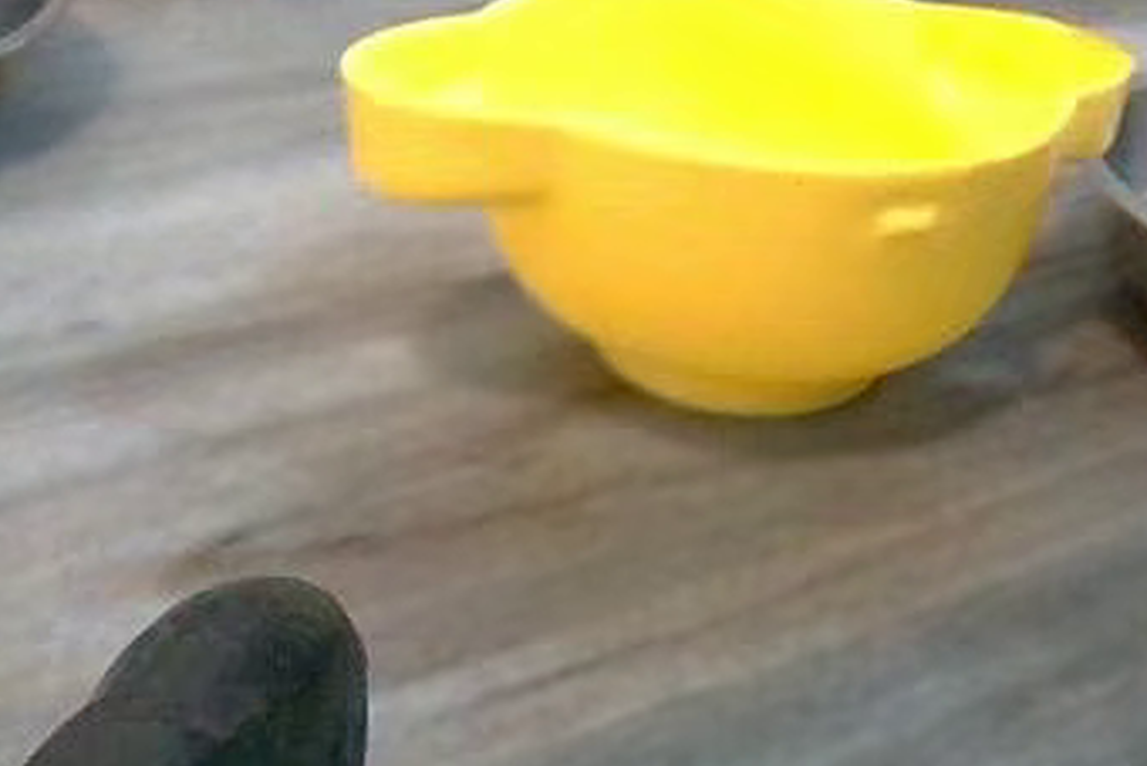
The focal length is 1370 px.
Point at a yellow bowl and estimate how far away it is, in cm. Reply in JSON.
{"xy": [770, 183], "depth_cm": 20.1}
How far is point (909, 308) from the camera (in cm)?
22.4
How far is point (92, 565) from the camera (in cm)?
20.5
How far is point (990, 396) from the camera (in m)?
0.268
